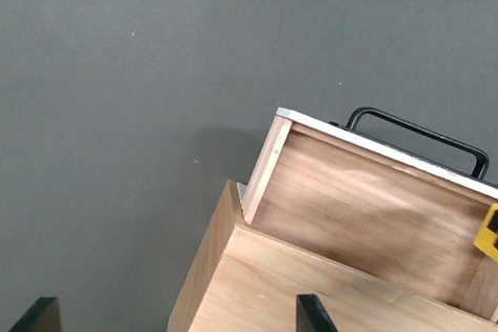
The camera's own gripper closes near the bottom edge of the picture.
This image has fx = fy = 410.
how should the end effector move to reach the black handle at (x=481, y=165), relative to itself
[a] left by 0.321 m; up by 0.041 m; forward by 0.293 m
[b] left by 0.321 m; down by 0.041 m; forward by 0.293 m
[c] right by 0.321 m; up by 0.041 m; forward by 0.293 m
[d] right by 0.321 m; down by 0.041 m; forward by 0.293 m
[c]
